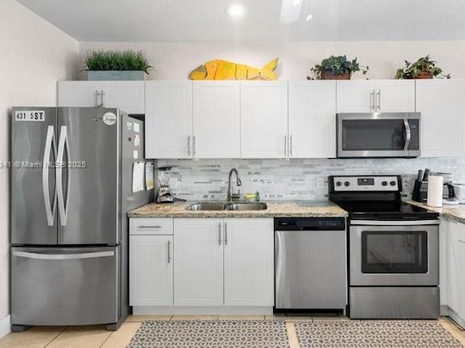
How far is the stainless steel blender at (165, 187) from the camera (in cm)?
336.5
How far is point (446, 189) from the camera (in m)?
3.178
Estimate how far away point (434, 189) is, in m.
2.904
